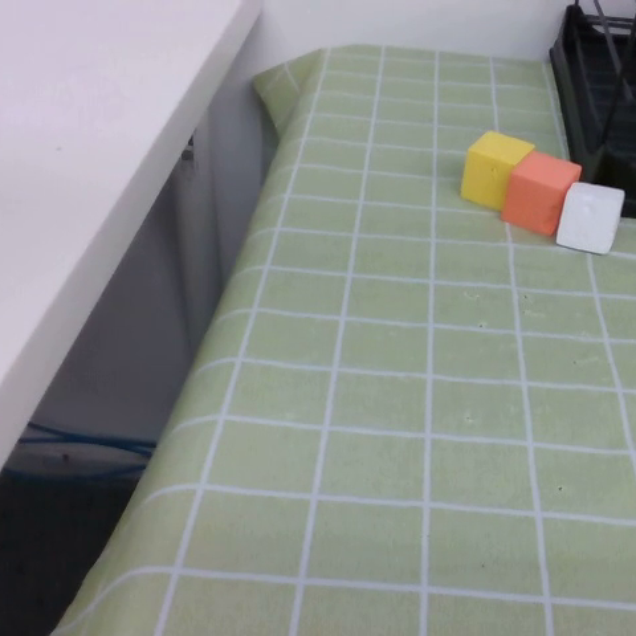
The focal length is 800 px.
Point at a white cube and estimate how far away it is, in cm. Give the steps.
Pixel: (592, 208)
Edge pixels: (583, 249), (597, 186)
Size in the image = √((597 − 583)² + (249 − 186)²) = 65 px
Physical size ≈ 3.9 cm
Distance from the camera = focal length × physical size / size in the image = 800 × 3.9 / 65 = 48.0 cm
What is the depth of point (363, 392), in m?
0.390
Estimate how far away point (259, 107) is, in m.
0.778
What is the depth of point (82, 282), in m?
0.410
